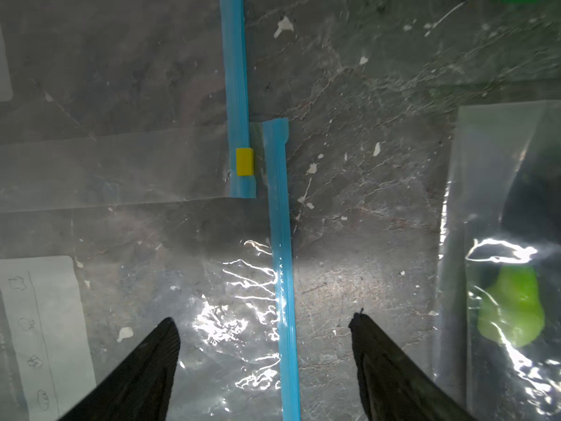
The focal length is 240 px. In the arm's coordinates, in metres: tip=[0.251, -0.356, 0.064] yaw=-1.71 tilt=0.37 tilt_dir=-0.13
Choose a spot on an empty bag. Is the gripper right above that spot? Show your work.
Empty bag: at (147, 262)
Going straight down, the gripper lands at: (265, 282)
Offset right in the image ~ -0.072 m
Offset up in the image ~ 0.012 m
Image right, in the arm's axes = (cos(yaw), sin(yaw)) = (cos(-1.71), sin(-1.71)) = (-0.139, -0.990)
Image up, in the arm's axes = (-sin(yaw), cos(yaw)) = (0.990, -0.139)
Move = offset right * image right + offset up * image up = -0.072 * (-0.139, -0.990) + 0.012 * (0.990, -0.139) = (0.022, 0.070) m
New position = tip + move = (0.251, -0.356) + (0.022, 0.070) = (0.273, -0.286) m
Length of the move = sqrt(0.022**2 + 0.070**2) = 0.073 m
Lined up (within 0.02 m)? 0.073 >= 0.02, so no
